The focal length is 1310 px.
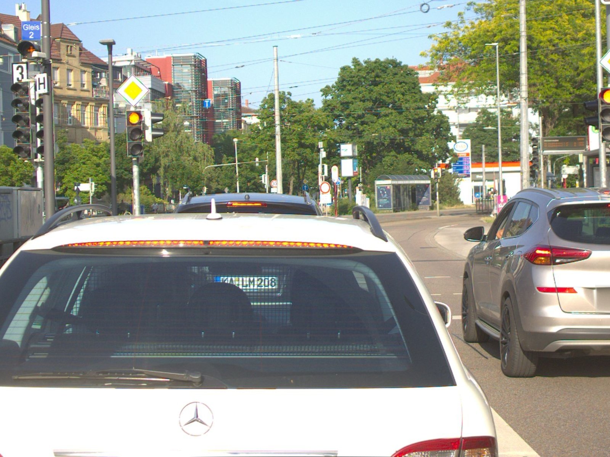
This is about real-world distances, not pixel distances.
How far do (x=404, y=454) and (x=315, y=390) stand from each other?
0.92 feet

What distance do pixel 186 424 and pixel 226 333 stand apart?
0.85 feet

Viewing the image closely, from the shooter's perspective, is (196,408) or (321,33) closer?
(196,408)

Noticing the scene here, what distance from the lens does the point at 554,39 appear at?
6711cm

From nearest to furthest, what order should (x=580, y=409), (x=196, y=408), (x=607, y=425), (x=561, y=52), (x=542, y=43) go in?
(x=196, y=408)
(x=607, y=425)
(x=580, y=409)
(x=561, y=52)
(x=542, y=43)

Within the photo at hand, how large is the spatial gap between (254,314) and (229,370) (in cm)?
33

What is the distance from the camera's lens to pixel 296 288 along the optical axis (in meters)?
3.69

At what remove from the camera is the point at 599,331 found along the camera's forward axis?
10.4 metres

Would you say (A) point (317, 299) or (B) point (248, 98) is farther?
(B) point (248, 98)

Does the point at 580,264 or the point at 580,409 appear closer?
the point at 580,409

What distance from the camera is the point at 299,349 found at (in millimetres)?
3526

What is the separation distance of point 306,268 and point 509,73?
6589 cm

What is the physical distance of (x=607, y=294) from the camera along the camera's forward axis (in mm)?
10442

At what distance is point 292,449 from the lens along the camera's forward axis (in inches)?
131

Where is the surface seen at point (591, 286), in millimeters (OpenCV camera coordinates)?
(2288, 464, 10458)

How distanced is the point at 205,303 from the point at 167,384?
0.91 feet

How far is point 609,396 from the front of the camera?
34.0 feet

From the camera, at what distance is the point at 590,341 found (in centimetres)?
1045

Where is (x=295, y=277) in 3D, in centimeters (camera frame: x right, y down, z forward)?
(-3, 14, 369)

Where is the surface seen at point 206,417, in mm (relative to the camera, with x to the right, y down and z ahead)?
(-251, 481, 3333)

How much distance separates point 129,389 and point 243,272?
496mm

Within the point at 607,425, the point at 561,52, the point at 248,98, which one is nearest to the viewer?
the point at 607,425

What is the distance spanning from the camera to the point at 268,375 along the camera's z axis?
343 centimetres
